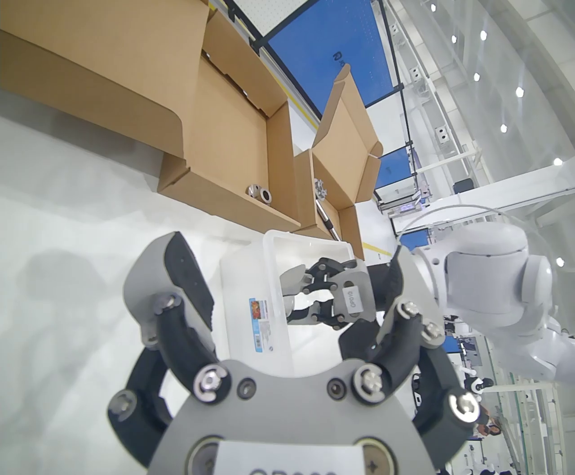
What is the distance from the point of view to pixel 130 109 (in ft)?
0.51

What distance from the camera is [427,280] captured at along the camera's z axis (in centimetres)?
22.1

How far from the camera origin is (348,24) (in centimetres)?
219.3

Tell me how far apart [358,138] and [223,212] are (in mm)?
585

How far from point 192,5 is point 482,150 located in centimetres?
637.2

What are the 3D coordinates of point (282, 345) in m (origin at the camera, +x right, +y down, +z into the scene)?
(-0.007, 0.111, 0.220)

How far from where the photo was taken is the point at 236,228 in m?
0.35

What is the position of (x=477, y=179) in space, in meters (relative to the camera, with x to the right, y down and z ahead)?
(4.352, -1.361, 4.731)

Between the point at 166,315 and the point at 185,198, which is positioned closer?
the point at 166,315

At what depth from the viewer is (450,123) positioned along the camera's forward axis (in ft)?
15.06

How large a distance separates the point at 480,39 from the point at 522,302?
20.510ft

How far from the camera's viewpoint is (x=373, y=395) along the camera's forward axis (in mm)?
56

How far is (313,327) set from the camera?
466 mm

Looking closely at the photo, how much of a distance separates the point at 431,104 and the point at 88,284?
6203 millimetres

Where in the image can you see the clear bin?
(242,287)

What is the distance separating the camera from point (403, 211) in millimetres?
5566

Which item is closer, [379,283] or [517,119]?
[379,283]

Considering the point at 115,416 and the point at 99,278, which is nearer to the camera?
the point at 115,416
